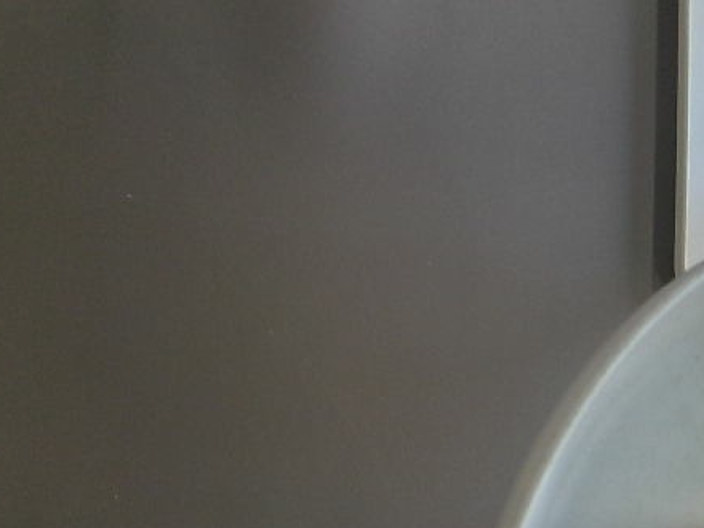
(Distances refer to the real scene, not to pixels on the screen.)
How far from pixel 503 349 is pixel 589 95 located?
0.476 feet

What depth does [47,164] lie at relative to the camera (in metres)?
0.297

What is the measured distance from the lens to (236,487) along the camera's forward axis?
1.010 feet

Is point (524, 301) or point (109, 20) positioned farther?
point (524, 301)

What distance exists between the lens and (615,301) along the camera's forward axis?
1.259ft

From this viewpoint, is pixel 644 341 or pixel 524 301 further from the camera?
pixel 524 301

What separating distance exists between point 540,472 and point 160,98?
0.224 metres

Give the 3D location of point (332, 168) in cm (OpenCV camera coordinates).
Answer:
(-0.9, -4.2, 33.7)

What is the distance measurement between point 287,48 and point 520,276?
0.153 metres

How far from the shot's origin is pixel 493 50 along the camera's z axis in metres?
0.373

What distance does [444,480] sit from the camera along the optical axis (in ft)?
1.114

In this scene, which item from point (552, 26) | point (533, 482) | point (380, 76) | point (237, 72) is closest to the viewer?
point (533, 482)

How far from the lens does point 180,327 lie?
12.10 inches

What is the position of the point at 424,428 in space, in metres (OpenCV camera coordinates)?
(0.034, 0.076, 0.339)

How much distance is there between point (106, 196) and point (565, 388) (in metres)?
0.232

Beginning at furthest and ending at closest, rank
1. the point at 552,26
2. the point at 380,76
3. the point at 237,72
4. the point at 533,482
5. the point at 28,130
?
the point at 552,26, the point at 380,76, the point at 237,72, the point at 28,130, the point at 533,482

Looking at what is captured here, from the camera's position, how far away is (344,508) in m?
0.322

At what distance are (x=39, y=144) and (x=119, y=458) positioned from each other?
0.124 m

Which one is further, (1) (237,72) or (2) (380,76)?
(2) (380,76)

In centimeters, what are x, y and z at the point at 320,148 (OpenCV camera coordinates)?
(-1.3, -5.1, 33.6)

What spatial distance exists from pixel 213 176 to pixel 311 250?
0.051m

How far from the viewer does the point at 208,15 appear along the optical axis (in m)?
0.325

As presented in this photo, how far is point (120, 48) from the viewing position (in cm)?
31.2
